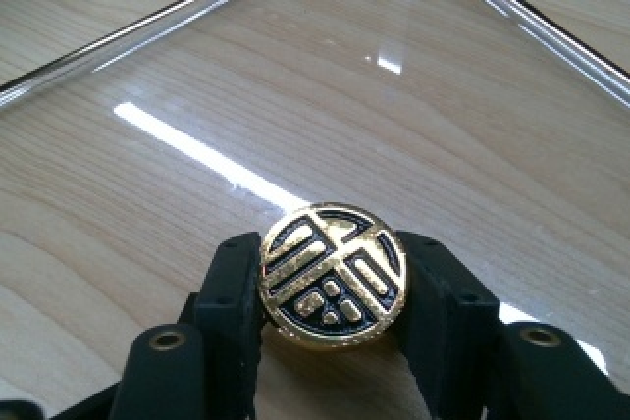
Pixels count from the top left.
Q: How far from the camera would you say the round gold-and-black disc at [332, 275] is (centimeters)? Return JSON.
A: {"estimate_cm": 8.2}
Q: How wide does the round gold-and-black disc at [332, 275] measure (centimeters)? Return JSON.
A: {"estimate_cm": 2.8}
